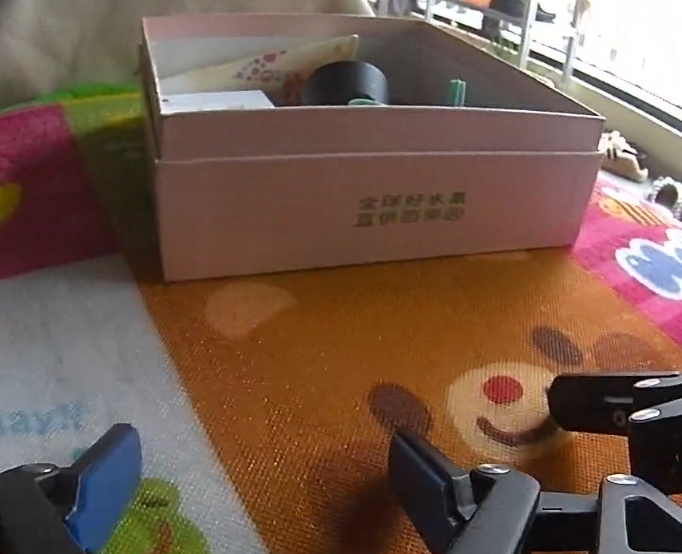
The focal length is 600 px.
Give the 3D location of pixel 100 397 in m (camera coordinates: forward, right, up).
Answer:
(0.173, -0.074, -0.038)

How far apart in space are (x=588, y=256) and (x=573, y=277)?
0.027 meters

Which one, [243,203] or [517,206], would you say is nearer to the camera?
[243,203]

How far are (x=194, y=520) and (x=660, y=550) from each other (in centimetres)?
11.2

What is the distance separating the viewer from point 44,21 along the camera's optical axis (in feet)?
1.207

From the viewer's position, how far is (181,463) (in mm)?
157

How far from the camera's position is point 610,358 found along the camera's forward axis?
0.218 m

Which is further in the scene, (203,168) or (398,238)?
(398,238)

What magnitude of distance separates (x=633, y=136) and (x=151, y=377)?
87.89 inches

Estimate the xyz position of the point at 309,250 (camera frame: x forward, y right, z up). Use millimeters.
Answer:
(236, -12, 11)

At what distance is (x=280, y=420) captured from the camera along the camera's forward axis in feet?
0.578

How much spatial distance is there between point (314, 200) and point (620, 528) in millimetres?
169

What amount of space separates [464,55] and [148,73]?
0.199 meters

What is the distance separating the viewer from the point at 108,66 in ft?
1.378

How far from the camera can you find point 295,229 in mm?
229

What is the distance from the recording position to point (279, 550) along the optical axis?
0.139 m

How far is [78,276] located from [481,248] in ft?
0.569

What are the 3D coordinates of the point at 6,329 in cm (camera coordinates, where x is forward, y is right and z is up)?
(19.0, -11.9, -1.8)

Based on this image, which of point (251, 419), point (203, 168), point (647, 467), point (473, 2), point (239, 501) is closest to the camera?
point (647, 467)

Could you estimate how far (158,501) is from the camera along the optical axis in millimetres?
146

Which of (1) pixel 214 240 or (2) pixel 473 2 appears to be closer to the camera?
(1) pixel 214 240

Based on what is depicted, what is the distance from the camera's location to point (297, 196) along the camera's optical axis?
22.1cm

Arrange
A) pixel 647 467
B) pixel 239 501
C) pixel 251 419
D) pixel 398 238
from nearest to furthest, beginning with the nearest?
pixel 647 467 < pixel 239 501 < pixel 251 419 < pixel 398 238
